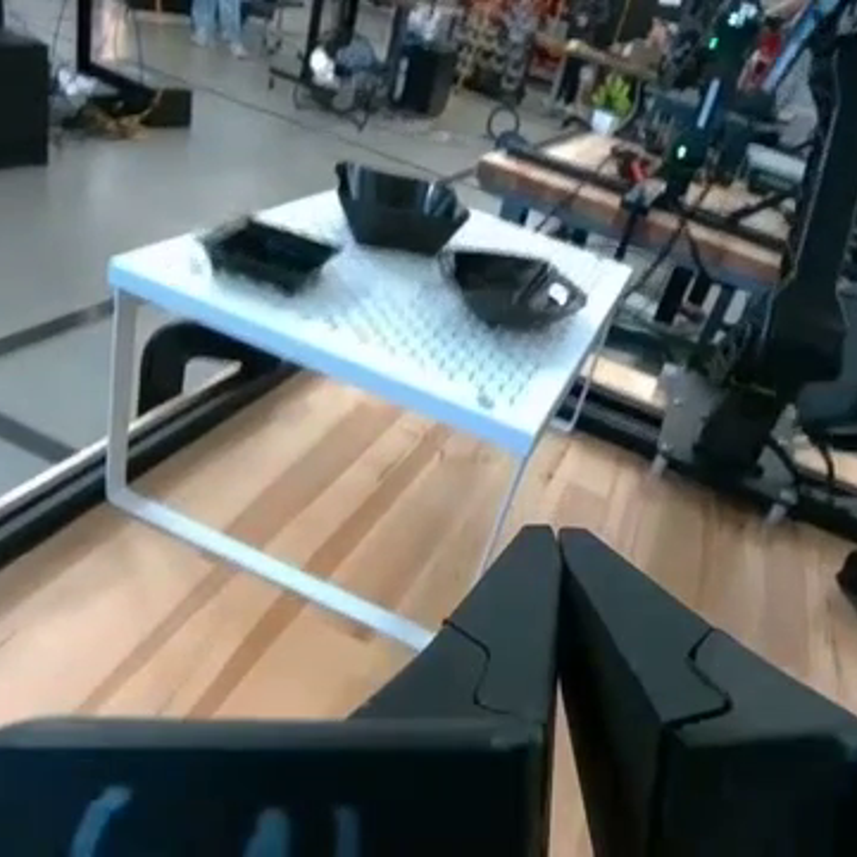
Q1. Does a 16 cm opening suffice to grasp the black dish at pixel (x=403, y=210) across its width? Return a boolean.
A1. true

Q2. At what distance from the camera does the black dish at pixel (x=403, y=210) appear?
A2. The depth is 48.0 cm.

